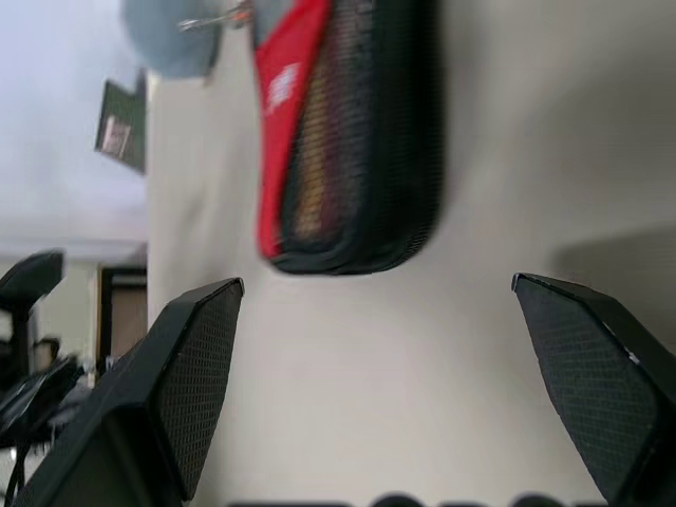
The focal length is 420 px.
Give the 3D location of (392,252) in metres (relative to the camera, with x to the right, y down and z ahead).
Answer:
(0.021, 0.000, 0.146)

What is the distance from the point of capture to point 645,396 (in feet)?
0.198

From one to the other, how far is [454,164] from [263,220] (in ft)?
0.333

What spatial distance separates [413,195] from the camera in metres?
0.139

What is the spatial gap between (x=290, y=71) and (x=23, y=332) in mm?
245

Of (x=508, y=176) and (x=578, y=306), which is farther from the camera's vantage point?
(x=508, y=176)

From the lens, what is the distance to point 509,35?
0.392 ft

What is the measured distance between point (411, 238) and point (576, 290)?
0.067 m

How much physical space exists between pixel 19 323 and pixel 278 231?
0.682 ft

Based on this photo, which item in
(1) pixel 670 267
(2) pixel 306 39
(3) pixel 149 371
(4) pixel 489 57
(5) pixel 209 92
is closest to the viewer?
(3) pixel 149 371

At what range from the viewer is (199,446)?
0.073m

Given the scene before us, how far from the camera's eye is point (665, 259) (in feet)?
0.297

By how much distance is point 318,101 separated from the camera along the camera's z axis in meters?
0.167

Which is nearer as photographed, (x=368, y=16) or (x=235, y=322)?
(x=235, y=322)

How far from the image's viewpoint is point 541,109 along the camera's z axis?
0.113m

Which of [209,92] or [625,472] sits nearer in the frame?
[625,472]

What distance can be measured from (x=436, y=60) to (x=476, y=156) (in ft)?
0.132

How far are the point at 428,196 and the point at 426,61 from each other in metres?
0.046

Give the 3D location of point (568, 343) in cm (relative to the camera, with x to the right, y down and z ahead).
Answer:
(4.5, 1.7, 8.0)

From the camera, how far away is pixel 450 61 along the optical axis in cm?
13.7

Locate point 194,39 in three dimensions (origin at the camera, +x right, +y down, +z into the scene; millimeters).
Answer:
(-122, -189, 366)

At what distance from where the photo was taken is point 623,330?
6.9 cm

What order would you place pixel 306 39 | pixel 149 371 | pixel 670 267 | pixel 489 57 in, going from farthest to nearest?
pixel 306 39 → pixel 489 57 → pixel 670 267 → pixel 149 371
